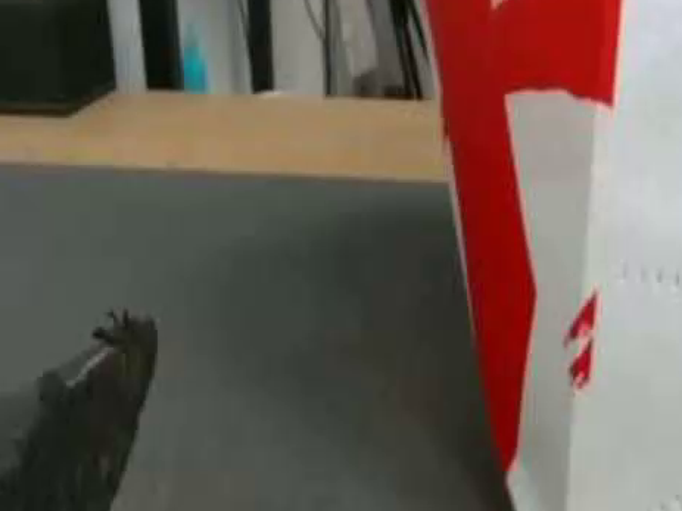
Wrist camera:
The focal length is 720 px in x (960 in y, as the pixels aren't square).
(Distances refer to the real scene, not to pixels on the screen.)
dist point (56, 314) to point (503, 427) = 29.8 cm.
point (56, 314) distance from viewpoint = 44.1 cm.
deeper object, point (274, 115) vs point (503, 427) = Point (274, 115).
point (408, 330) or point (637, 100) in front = Point (637, 100).
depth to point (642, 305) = 19.9 cm.
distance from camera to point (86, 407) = 10.7 cm.
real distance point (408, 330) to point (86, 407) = 30.2 cm.
